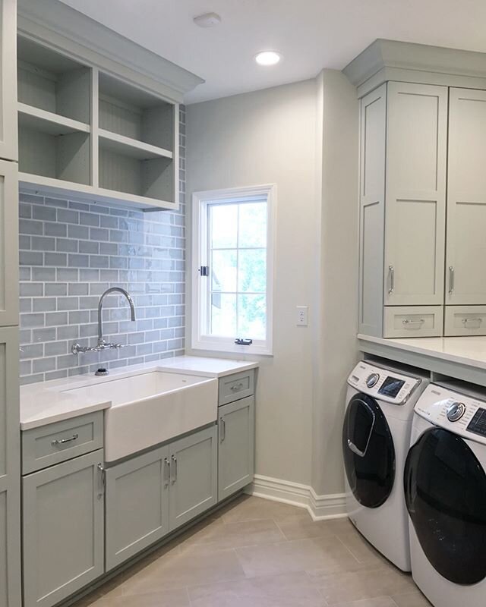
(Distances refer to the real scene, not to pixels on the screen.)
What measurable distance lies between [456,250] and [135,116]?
6.69 feet

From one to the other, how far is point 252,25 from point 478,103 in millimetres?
1332

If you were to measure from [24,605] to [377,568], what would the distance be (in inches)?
63.2

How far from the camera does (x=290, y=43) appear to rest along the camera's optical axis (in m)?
2.61

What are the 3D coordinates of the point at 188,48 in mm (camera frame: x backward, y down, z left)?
(-2674, -1345, 287)

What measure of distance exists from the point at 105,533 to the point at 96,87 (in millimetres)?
2082

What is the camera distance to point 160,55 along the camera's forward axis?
8.99 feet

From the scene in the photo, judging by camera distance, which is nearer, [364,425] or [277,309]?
[364,425]

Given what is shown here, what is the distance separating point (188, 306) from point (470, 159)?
6.51 feet

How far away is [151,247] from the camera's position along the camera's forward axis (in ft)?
10.8

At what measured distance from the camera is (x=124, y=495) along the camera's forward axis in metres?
2.33

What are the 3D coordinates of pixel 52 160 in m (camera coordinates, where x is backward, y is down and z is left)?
(-2.55, -0.72, 0.96)

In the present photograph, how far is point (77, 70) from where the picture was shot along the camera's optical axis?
2.48 metres

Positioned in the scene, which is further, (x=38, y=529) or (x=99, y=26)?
(x=99, y=26)

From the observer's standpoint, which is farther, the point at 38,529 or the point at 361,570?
the point at 361,570

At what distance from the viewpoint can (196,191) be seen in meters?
3.51

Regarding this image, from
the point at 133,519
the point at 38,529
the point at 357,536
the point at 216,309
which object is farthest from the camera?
the point at 216,309

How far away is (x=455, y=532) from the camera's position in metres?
1.93

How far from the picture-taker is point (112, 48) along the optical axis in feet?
8.22

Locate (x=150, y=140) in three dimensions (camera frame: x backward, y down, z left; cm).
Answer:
(-310, -100, 56)

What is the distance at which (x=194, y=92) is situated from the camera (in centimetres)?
330

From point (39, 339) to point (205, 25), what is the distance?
1.73m

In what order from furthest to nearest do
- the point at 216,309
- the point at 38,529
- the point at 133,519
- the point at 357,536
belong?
the point at 216,309
the point at 357,536
the point at 133,519
the point at 38,529
